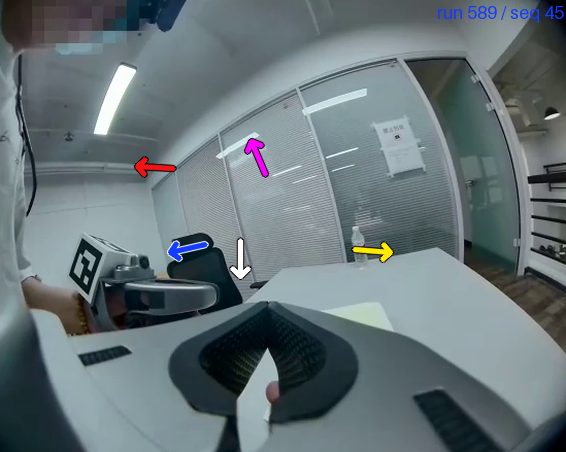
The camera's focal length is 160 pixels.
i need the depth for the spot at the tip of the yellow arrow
4.1 ft.
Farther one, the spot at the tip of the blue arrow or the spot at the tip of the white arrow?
The spot at the tip of the blue arrow.
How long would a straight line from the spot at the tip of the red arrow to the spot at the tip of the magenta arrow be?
7.9 ft.
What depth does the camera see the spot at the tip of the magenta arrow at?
5.3 ft.
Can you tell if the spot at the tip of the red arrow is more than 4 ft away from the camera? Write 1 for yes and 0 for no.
1
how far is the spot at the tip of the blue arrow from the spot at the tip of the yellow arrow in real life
11.0 ft.
